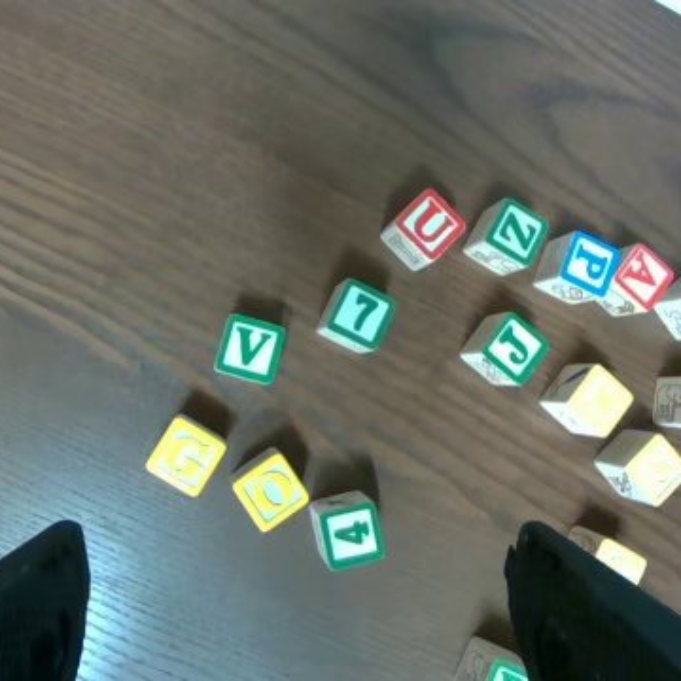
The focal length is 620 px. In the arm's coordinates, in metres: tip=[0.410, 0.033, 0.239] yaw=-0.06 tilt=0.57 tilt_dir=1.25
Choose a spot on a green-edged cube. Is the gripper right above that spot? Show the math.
Green-edged cube: pixel (254, 339)
Going straight down, the gripper lands at: (220, 447)
Gap right in the picture ≈ 0.017 m
Gap up in the picture ≈ 0.054 m
Picture right, in the arm's axes = (cos(yaw), sin(yaw)) = (cos(-0.06), sin(-0.06)) = (0.998, -0.060)
Picture up, in the arm's axes = (-sin(yaw), cos(yaw)) = (0.060, 0.998)
Move = gap right × picture right + gap up × picture up = 0.017 × (0.998, -0.060) + 0.054 × (0.060, 0.998) = (0.020, 0.053) m
New position = tip + move = (0.410, 0.033) + (0.020, 0.053) = (0.430, 0.086) m
Length of the move = √(0.020² + 0.053²) = 0.057 m
Lined up (within 0.02 m)? 0.057 ≥ 0.02, so no
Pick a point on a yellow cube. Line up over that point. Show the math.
Yellow cube: pixel (190, 451)
Going straight down, the gripper lands at: (220, 447)
Gap right in the picture ≈ -0.015 m
Gap up in the picture ≈ -0.002 m
Picture right, in the arm's axes = (cos(yaw), sin(yaw)) = (cos(-0.06), sin(-0.06)) = (0.998, -0.060)
Picture up, in the arm's axes = (-sin(yaw), cos(yaw)) = (0.060, 0.998)
Move = gap right × picture right + gap up × picture up = -0.015 × (0.998, -0.060) + (-0.002) × (0.060, 0.998) = (-0.015, -0.001) m
New position = tip + move = (0.410, 0.033) + (-0.015, -0.001) = (0.395, 0.032) m
Length of the move = √((-0.015)² + (-0.001)²) = 0.015 m
Already lined up (within 0.02 m)? 0.015 < 0.02, so yes
